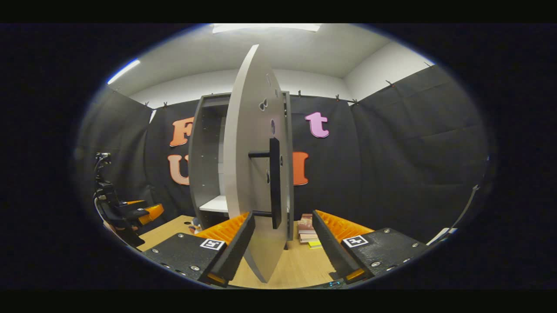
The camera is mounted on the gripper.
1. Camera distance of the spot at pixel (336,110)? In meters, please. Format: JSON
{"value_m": 1.12}
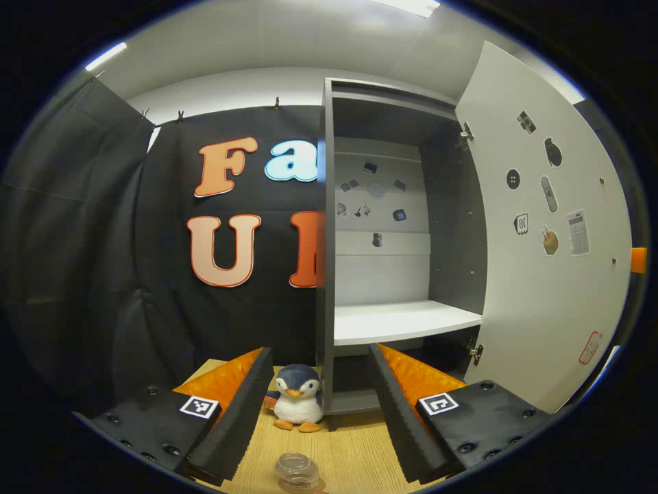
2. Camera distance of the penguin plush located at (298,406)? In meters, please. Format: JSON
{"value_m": 0.39}
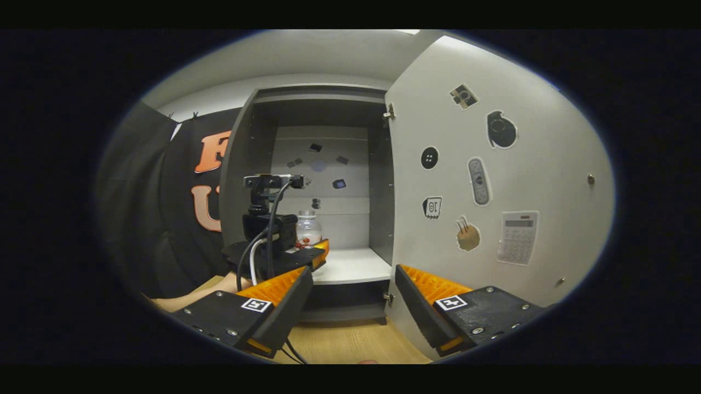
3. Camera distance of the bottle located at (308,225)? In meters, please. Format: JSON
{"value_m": 0.38}
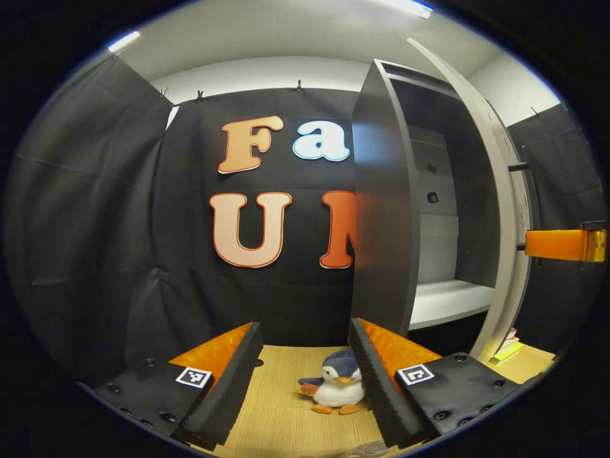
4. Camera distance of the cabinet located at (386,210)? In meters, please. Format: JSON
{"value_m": 0.37}
